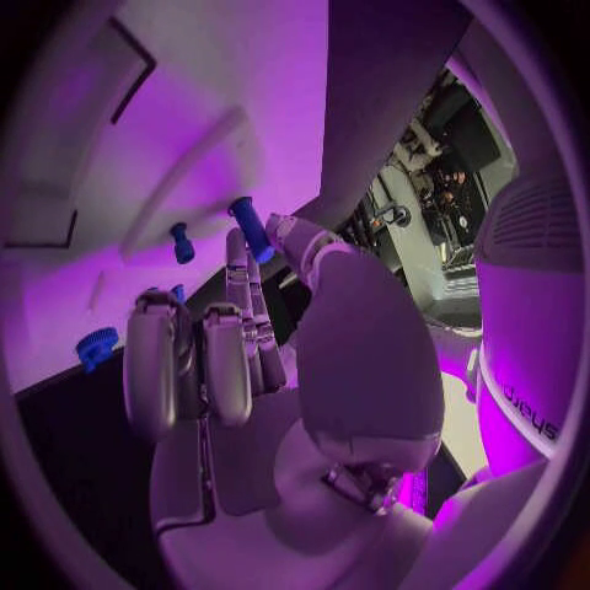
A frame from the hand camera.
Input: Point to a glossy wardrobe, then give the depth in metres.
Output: Can't see any glossy wardrobe.
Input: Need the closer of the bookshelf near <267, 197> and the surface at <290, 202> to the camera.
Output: Not found.
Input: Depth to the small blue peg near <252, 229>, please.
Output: 0.115 m.
